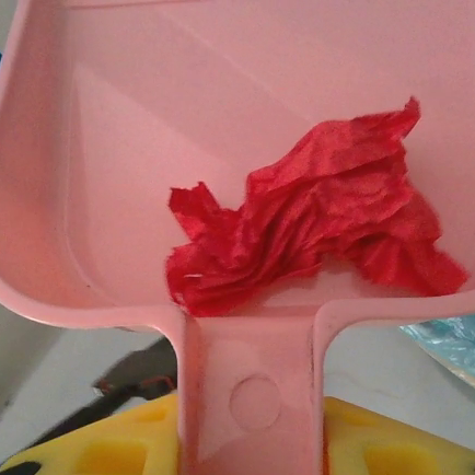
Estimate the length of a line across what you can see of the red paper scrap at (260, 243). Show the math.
True span ≈ 6.6 cm
Opposite edges: (167, 269), (422, 198)
Apparent span = √((422 − 167)² + (269 − 198)²) = 265 px
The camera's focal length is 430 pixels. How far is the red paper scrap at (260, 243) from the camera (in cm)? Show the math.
Distance from the camera = focal length × true span ÷ apparent span = 430 × 6.6 ÷ 265 = 10.7 cm
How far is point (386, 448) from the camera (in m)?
0.072
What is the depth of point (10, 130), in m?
0.111
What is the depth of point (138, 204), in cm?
12.3
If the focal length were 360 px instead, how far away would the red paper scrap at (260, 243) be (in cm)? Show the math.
Distance from the camera = focal length × true span ÷ apparent span = 360 × 6.6 ÷ 265 = 9.0 cm
